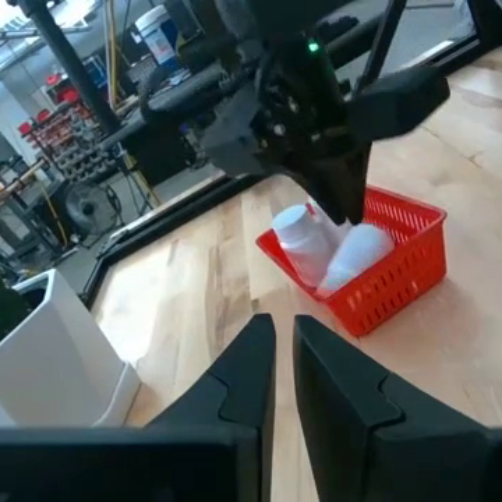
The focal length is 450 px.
Prompt: Find the left/right offset of the red basket at (x=364, y=304) relative to the tips of the gripper. I need it in cm. Reply in plain English.
Response: The left/right displacement of the red basket at (x=364, y=304) relative to the tool tip is 8.2 cm to the right.

Prompt: Tell me the sideways offset of the bottle at (x=308, y=248) relative to the end effector. I need it in cm. Reply in plain English.
Response: To be in line with the bottle at (x=308, y=248), the fingertips should slide 4.6 cm to the right.

Prompt: What's the distance from my viewpoint to the red basket at (x=364, y=304)? I need it in cm. Reply in plain English.
Response: The depth of the red basket at (x=364, y=304) is 34.4 cm.

